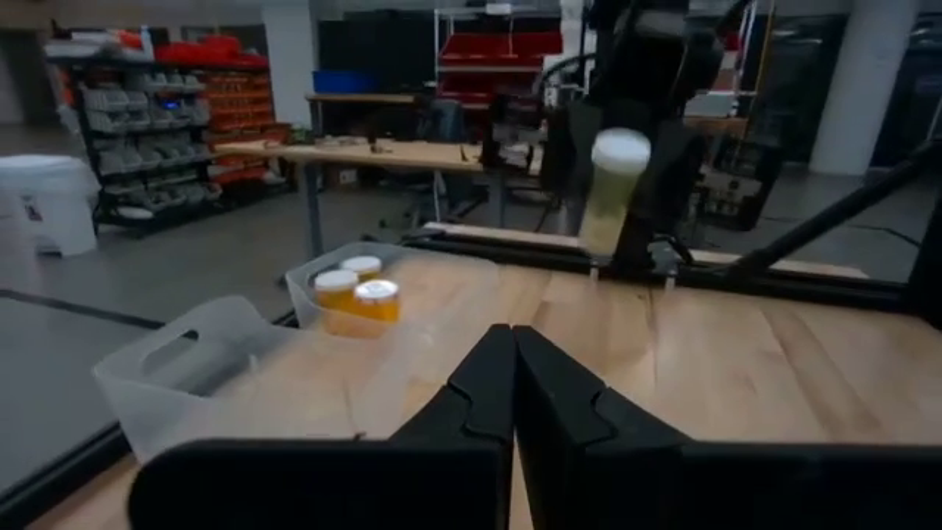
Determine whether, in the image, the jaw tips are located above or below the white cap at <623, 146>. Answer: below
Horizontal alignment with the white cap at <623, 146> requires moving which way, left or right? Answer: right
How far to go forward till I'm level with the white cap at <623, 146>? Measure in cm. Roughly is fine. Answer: around 14 cm
